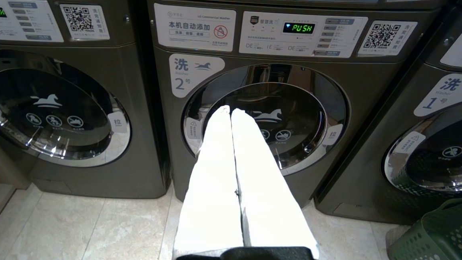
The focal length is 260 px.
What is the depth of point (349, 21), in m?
0.584
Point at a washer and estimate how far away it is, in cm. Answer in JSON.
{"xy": [50, 84], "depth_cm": 80.4}
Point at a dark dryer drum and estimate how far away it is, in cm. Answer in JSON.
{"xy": [397, 177], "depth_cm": 96.3}
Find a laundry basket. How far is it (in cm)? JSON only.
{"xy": [425, 251], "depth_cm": 95.1}
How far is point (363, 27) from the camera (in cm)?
59.8
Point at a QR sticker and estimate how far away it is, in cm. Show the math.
Position in the image: (84, 17)
Edges: (66, 22), (105, 21)
Size in the image = sqrt((105 - 66)^2 + (22 - 21)^2) = 39 px
Actual size: about 9.4 cm
Depth = focal length * actual size / size in the image = 260 * 9.4 / 39 = 62.7 cm
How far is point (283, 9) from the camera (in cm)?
57.1
